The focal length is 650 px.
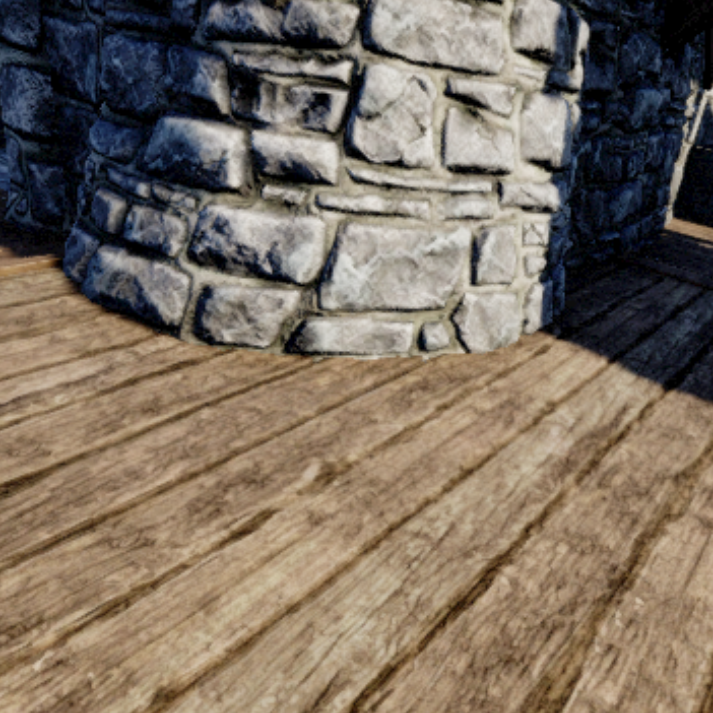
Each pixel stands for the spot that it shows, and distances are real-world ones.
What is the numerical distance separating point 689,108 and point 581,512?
691 cm

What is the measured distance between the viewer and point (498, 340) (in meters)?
4.17

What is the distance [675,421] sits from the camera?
11.5ft

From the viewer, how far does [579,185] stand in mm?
5542

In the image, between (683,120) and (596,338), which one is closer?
(596,338)

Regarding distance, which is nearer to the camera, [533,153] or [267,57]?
[267,57]

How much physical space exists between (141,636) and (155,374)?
5.47ft

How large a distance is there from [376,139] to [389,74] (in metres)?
0.34

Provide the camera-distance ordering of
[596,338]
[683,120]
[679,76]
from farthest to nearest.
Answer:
1. [683,120]
2. [679,76]
3. [596,338]

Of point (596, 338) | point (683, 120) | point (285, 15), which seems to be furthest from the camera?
point (683, 120)

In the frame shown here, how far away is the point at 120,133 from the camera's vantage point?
14.6ft

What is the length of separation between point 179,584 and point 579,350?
2930mm

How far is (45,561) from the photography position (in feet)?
8.18

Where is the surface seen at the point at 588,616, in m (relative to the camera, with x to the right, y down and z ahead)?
(0.85, 0.94, 2.31)

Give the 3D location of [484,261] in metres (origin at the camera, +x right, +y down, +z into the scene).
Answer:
(0.80, -0.60, 3.91)

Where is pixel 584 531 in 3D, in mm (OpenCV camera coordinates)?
(974, 738, 2691)

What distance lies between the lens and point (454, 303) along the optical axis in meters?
4.01

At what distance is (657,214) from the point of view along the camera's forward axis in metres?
7.33

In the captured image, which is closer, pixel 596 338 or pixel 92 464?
pixel 92 464

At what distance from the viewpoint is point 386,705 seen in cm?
201

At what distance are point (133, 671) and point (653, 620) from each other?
1.72m

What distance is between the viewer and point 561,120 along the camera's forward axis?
3995 mm

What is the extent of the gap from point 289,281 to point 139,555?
1.71 meters
